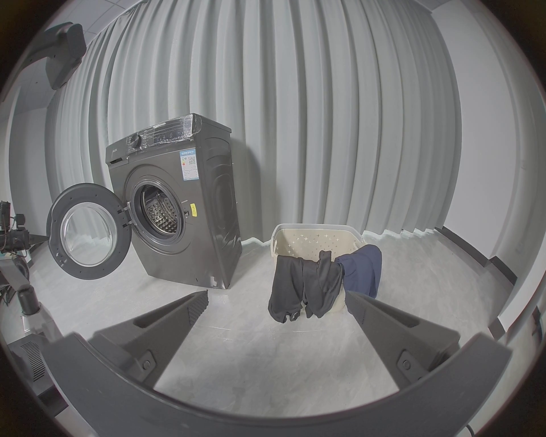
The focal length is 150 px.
* **distance from camera to the spot at column 140, row 204:** 0.61 m.
* **spatial distance the spot at column 140, row 204 to the spot at column 363, row 277:** 1.05 m.
* **the spot at column 199, row 150 distance from viewpoint:** 0.47 m.
* **lens-to-spot at column 259, row 237 distance:** 1.23 m.
* **3D distance between the spot at column 259, row 237 and the spot at column 199, row 150:** 0.88 m.
* **camera-nearest of the spot at column 233, row 332 and the spot at column 363, row 277:** The spot at column 363, row 277.
* **the spot at column 406, row 205/the spot at column 185, row 270 farther from lens:** The spot at column 406, row 205.
